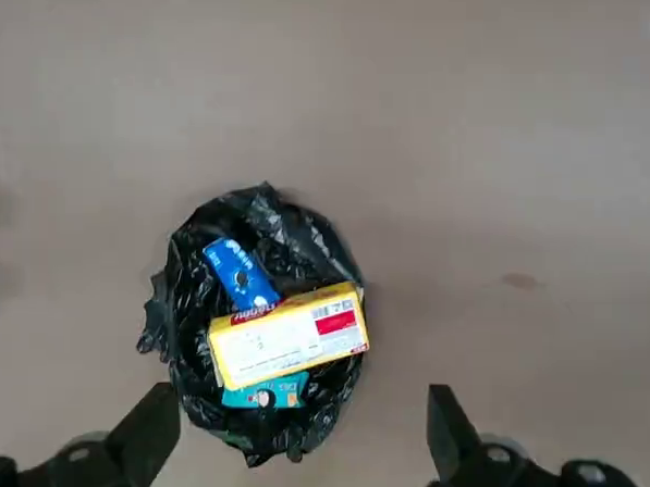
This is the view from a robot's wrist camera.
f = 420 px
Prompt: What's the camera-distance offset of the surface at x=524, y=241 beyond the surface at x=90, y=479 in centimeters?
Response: 55.4cm

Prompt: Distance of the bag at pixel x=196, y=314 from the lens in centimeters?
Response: 61.3cm

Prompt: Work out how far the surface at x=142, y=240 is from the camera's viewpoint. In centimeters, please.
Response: 61.7cm

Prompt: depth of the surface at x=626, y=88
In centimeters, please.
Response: 60.7cm

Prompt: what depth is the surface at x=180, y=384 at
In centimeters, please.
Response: 61.2cm

